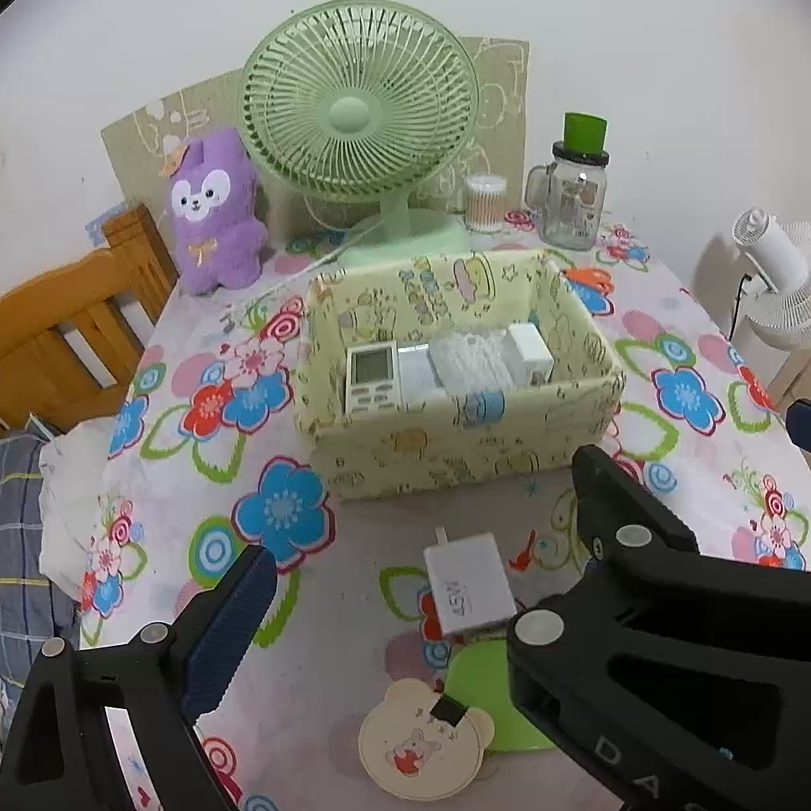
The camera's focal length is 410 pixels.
### The green desk fan at 357,110 is how far from the camera? Reply in plain English.
In camera coordinates, the green desk fan at 357,110 has a depth of 24.4 cm.

### Give your best guess for how wide the white charger at 469,590 is. Reply in plain English.
In reality, the white charger at 469,590 is 4.7 cm wide.

### For this image, determine the depth of the purple plush at 216,215. Reply in plain English.
The purple plush at 216,215 has a depth from the camera of 39.3 cm.

### The yellow patterned box at 462,452 and the round bear-shaped card at 416,748: distance? Reply in plain English.
The segment joining the yellow patterned box at 462,452 and the round bear-shaped card at 416,748 has a length of 18.4 cm.

### Tell me: the white remote at 371,376 or the yellow patterned box at 462,452, which is nearer the camera? Reply in plain English.
Measured from the camera, the closer of the white remote at 371,376 and the yellow patterned box at 462,452 is the yellow patterned box.

